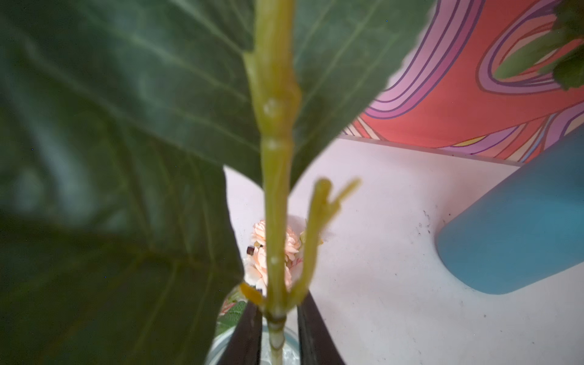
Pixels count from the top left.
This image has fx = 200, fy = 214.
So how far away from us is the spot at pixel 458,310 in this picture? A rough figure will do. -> around 27cm
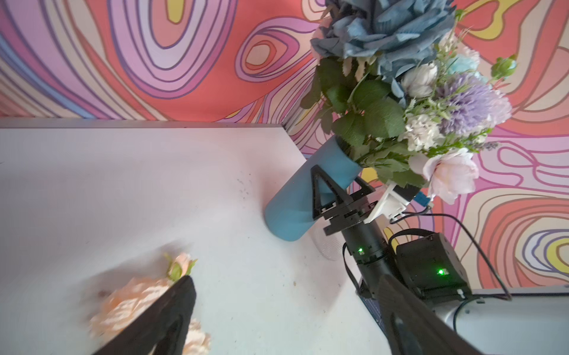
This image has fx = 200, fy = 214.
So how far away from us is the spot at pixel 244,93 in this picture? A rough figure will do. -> around 53cm
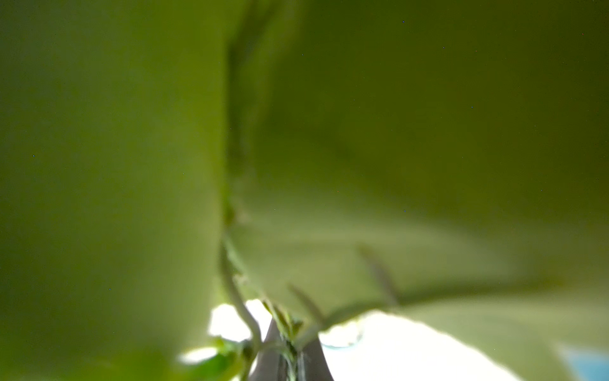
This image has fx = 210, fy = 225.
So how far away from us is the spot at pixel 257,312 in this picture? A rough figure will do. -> around 9cm
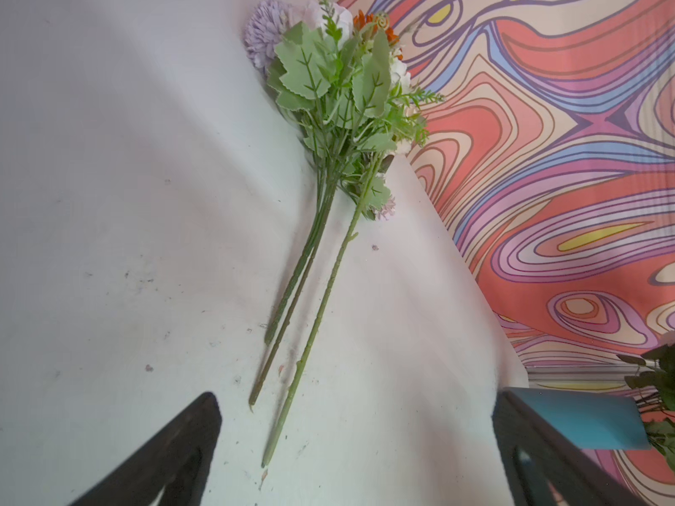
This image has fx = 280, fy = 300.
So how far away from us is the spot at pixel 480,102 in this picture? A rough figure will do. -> around 45cm
